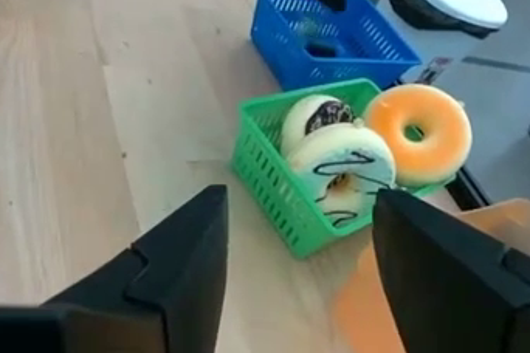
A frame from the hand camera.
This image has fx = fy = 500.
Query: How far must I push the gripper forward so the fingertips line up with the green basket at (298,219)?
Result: ~185 millimeters
